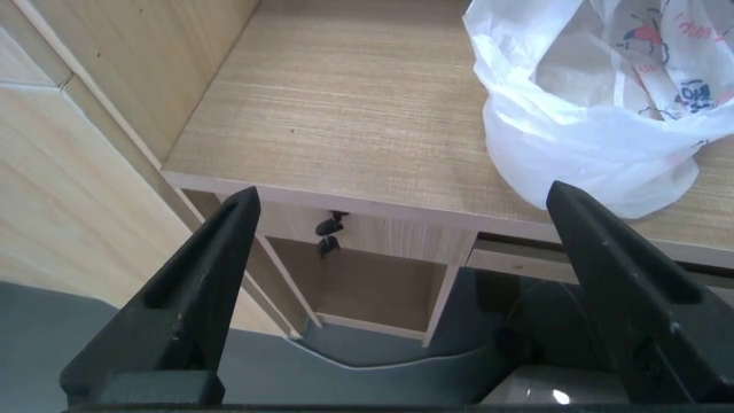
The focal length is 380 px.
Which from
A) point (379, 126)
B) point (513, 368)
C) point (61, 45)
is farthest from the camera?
point (513, 368)

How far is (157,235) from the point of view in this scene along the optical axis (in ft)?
1.38

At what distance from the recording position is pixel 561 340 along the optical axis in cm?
82.9

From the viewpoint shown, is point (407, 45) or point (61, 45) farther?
point (407, 45)

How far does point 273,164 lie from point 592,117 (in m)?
0.24

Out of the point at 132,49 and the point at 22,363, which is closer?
the point at 132,49

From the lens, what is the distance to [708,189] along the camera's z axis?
0.29 m

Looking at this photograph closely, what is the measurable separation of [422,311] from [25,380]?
3.044 ft

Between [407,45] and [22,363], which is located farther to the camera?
[22,363]

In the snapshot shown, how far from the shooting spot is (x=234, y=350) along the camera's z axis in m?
0.86

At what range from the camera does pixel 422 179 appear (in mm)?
308

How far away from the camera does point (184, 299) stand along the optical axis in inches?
3.21

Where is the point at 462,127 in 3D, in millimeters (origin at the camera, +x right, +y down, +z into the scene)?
(90, -76, 336)

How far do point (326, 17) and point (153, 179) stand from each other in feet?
0.86

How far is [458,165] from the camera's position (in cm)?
31.5

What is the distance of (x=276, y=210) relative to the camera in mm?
372

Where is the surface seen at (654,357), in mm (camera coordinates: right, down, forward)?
(62, 31, 78)

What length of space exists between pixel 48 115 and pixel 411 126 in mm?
279

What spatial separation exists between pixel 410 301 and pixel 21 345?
0.95 m

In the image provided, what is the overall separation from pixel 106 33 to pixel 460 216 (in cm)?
29.0

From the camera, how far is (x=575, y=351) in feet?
2.67

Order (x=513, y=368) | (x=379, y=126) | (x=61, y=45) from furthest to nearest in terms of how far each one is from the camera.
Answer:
(x=513, y=368) > (x=379, y=126) > (x=61, y=45)

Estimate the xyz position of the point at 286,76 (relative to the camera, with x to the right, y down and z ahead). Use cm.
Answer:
(-7.9, -13.9, 38.0)
